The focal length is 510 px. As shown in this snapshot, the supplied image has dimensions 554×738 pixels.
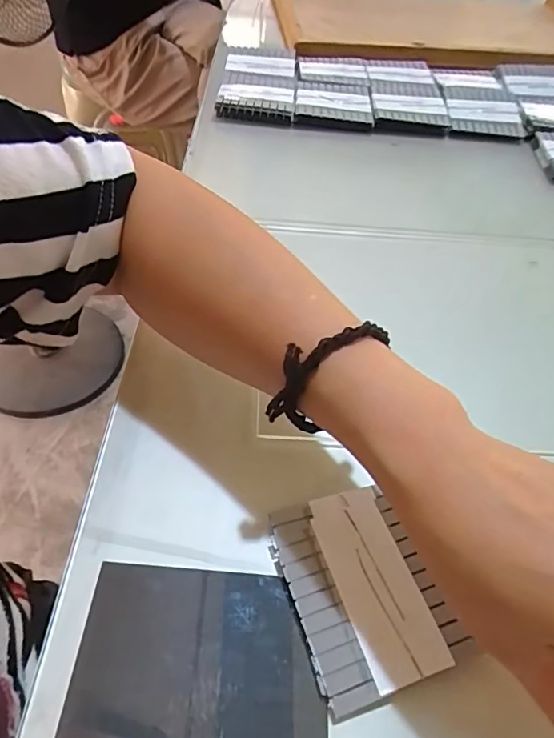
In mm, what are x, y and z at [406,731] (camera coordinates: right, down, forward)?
(52, 147, 207)

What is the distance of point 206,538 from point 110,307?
122.8 cm

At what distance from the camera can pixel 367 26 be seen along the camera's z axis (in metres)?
0.750

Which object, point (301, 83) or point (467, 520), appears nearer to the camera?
point (467, 520)

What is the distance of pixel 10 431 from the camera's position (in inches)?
45.08

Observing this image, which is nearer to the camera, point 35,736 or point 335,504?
point 35,736

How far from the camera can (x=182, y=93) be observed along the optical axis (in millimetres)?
1157

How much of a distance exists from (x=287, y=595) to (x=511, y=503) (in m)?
0.110

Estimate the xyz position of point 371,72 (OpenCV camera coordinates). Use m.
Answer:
(0.113, -0.357, 0.614)

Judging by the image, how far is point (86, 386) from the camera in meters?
1.249

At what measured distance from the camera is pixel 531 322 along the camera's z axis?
443 mm

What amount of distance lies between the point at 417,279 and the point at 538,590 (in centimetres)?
34.9

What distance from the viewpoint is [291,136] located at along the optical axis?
54.4cm

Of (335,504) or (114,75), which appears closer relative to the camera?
(335,504)

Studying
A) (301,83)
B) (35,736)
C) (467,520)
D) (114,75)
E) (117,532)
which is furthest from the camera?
(114,75)

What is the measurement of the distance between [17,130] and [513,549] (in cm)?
24.5

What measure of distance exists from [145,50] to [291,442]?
3.986 feet

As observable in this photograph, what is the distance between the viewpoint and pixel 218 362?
0.885 feet

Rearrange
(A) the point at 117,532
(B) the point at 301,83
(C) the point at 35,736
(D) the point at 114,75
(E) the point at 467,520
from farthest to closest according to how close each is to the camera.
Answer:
1. (D) the point at 114,75
2. (B) the point at 301,83
3. (A) the point at 117,532
4. (C) the point at 35,736
5. (E) the point at 467,520

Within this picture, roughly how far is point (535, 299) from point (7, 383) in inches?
46.43

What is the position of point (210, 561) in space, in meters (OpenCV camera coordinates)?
(-0.032, 0.093, 0.246)

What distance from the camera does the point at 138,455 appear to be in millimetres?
280

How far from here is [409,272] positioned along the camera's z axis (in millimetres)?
467
